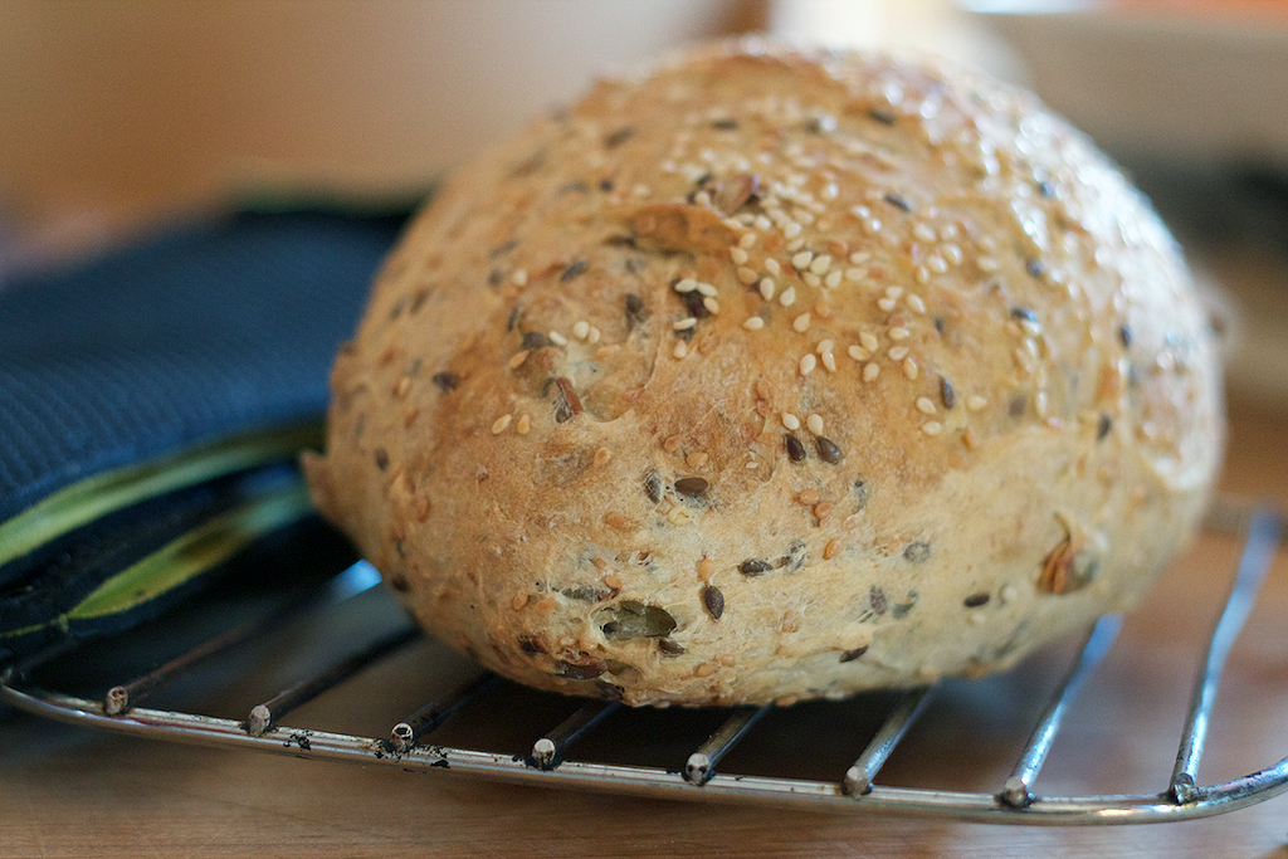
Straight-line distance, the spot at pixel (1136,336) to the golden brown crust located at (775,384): 8 centimetres.
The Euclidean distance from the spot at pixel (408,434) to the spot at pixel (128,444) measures 6 centimetres.
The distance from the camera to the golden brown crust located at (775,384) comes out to 31 centimetres.
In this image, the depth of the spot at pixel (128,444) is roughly 35 centimetres.
